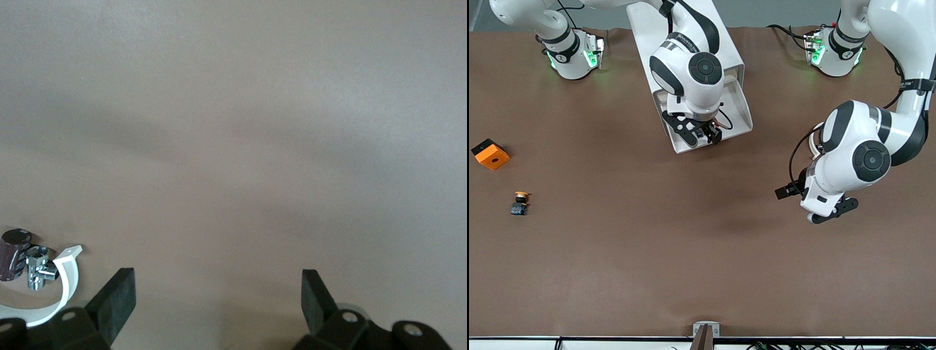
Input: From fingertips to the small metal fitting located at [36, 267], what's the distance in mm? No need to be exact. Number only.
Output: 313
